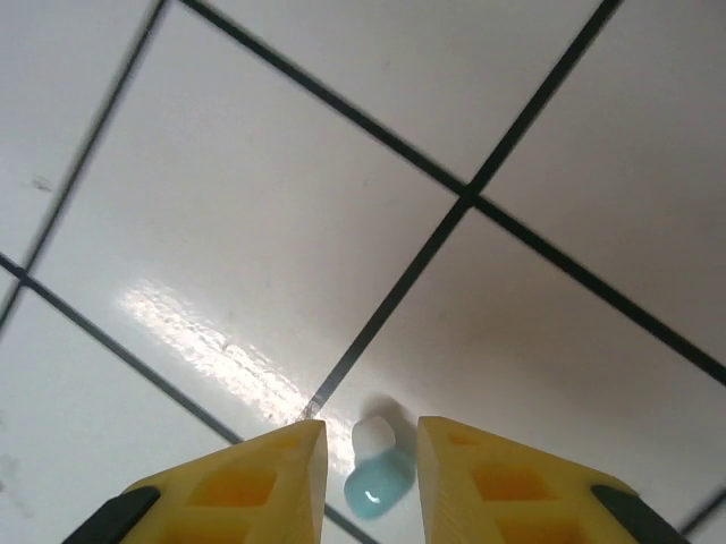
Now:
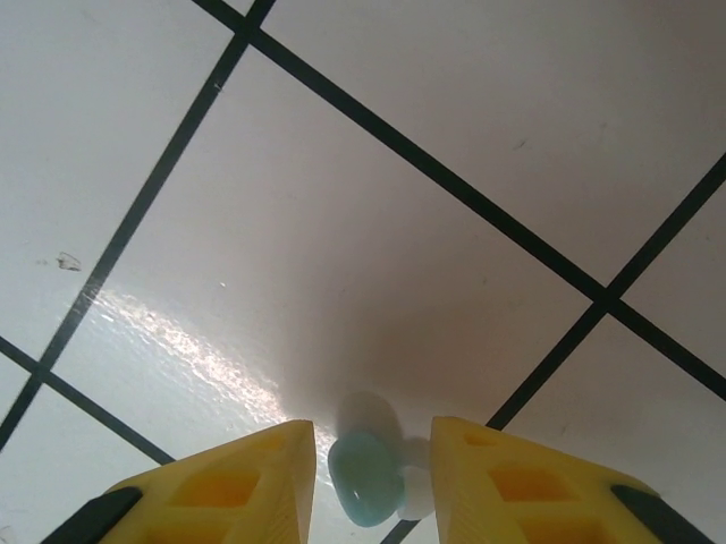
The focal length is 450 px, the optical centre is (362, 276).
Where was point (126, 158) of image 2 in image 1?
[86, 98]
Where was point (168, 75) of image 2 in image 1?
[116, 29]
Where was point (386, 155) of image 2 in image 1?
[283, 86]
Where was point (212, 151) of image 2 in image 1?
[150, 89]
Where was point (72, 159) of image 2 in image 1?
[46, 100]
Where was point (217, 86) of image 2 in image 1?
[152, 35]
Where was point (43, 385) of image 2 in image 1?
[29, 290]
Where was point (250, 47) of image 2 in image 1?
[179, 3]
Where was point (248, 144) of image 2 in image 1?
[178, 82]
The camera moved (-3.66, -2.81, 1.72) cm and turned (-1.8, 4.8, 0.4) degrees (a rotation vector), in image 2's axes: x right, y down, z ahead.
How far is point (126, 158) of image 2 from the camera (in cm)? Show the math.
Same point in image 1: (86, 98)
Lens distortion: small
Without the rotation = (86, 98) rotated by (1.8, -4.8, -0.4) degrees = (25, 73)
Disparity in x = 25 − 126 = -101 px
Pixels from centre = 25 − 362 = -337 px
Depth = (focal length × move right − pixels from centre × move ahead) ÷ disparity = (450 × (-3.66) − (-337) × 1.72) ÷ (-101) = (-1647 − (-579.64)) ÷ (-101) = -1067.36 ÷ (-101) = 10.6 cm
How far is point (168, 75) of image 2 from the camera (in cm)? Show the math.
Same point in image 1: (116, 29)
Lens distortion: small
Without the rotation = (116, 29) rotated by (1.8, -4.8, -0.4) degrees = (57, -1)
Disparity in x = 57 − 168 = -111 px
Pixels from centre = 57 − 362 = -305 px
Depth = (focal length × move right − pixels from centre × move ahead) ÷ disparity = (450 × (-3.66) − (-305) × 1.72) ÷ (-111) = (-1647 − (-524.6)) ÷ (-111) = -1122.4 ÷ (-111) = 10.1 cm
